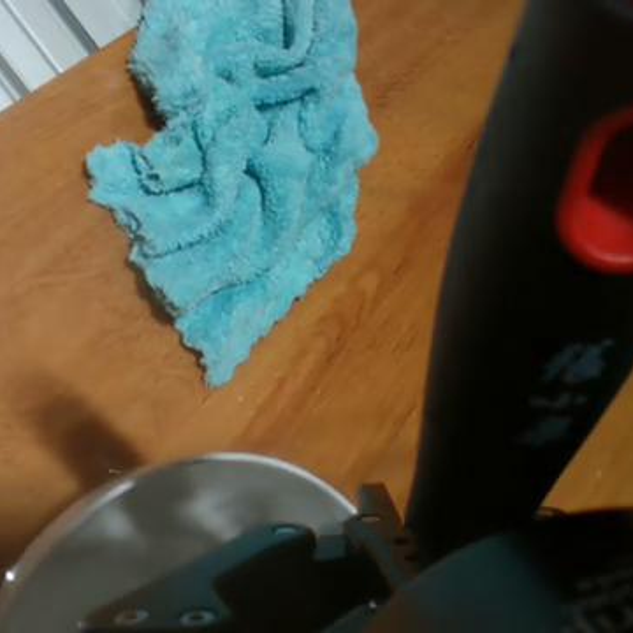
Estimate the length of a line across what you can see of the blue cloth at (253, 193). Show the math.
Real size ≈ 14.7 cm
Edges: (90, 193), (356, 193)
Size in pixels = 356 − 90 = 266 px
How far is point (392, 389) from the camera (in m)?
0.461
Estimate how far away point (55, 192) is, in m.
0.374
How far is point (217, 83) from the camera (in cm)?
40.5
